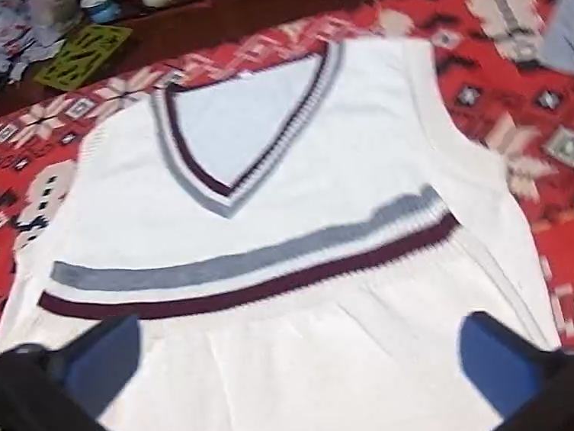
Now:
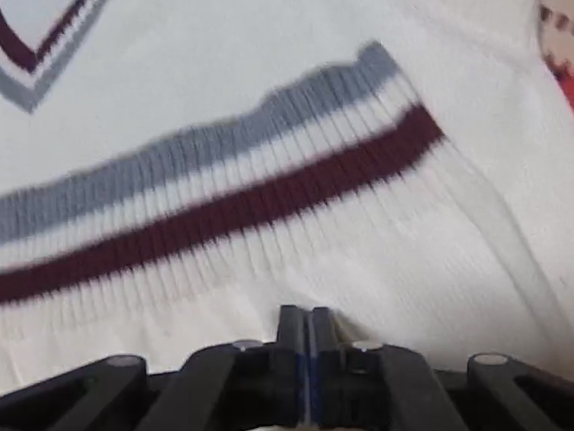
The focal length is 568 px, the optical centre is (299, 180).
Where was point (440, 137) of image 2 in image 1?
[460, 226]
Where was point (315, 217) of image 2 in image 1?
[399, 262]
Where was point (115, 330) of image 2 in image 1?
[288, 320]
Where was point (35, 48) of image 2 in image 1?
[228, 184]
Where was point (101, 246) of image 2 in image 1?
[281, 280]
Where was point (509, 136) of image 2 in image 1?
[491, 223]
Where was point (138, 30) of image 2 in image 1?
[300, 180]
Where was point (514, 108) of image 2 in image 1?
[494, 212]
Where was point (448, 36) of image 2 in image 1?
[463, 182]
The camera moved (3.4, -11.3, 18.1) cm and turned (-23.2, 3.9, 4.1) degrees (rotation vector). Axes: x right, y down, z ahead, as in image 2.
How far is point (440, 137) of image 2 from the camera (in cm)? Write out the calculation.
Same point in image 1: (460, 226)
Lens distortion: small
Corrected for the turn = (460, 226) rotated by (23.2, -3.9, -4.1) degrees = (421, -21)
Shift in y = -21 − 137 = -158 px
Pixels from centre = -21 − 180 = -201 px
Depth = (focal length × move down − pixels from centre × move ahead) ÷ shift = (568 × (-11.3) − (-201) × 18.1) ÷ (-158) = (-6418.4 − (-3638.1)) ÷ (-158) = -2780.3 ÷ (-158) = 17.6 cm
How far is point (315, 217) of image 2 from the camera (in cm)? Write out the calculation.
Same point in image 1: (399, 262)
Lens distortion: small
Corrected for the turn = (399, 262) rotated by (23.2, -3.9, -4.1) degrees = (358, 22)
Shift in y = 22 − 217 = -195 px
Pixels from centre = 22 − 180 = -158 px
Depth = (focal length × move down − pixels from centre × move ahead) ÷ shift = (568 × (-11.3) − (-158) × 18.1) ÷ (-195) = (-6418.4 − (-2859.8)) ÷ (-195) = -3558.6 ÷ (-195) = 18.2 cm
